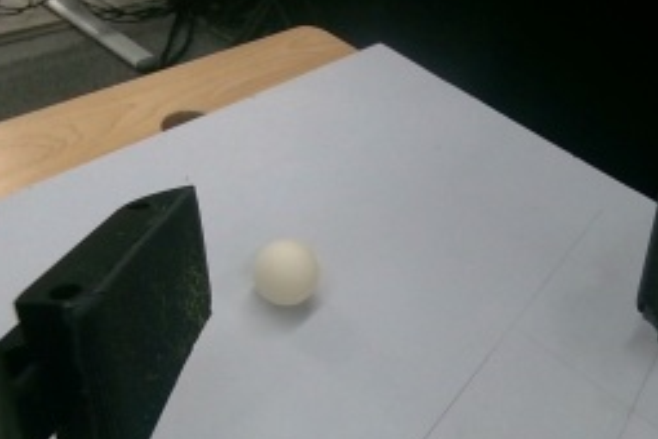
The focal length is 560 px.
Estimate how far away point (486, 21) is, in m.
1.279
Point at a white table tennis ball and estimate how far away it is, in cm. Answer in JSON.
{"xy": [285, 264], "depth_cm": 32.7}
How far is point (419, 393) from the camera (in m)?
0.330
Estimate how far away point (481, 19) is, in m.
1.283
